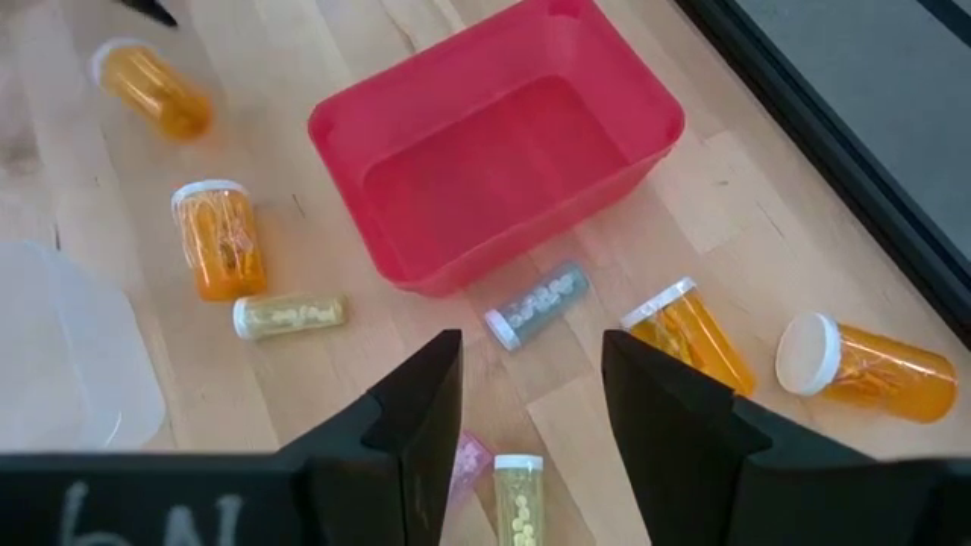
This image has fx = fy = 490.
> From the camera's view, which side of the white cap at x=807, y=354, left or right, is nearer to the gripper?
left
> Which side of the white cap at x=807, y=354, left or right from the camera's view, can a gripper come in from sideways with no risk of bumping the orange bottle at x=132, y=75?
right
> If the items were numbered upward starting from the bottom of the picture, which of the orange bottle at x=132, y=75 or the white cap at x=807, y=354 gets the larger number?
the orange bottle
